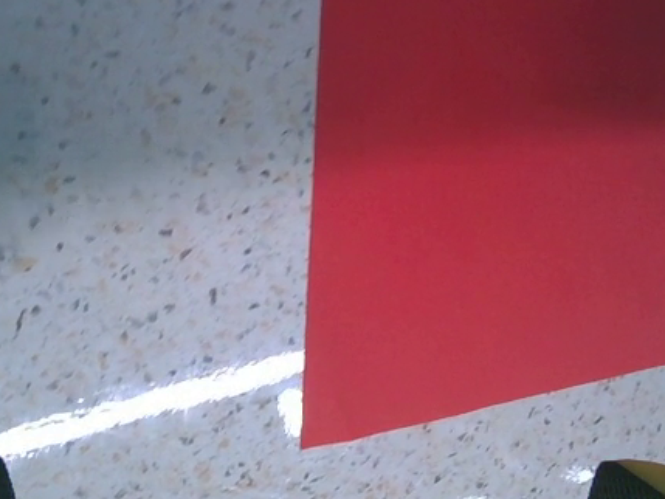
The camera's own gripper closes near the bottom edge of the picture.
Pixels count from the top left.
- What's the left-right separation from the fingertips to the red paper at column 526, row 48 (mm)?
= right by 74
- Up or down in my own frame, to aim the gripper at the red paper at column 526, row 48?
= up
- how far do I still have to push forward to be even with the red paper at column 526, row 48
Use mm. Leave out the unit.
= 142
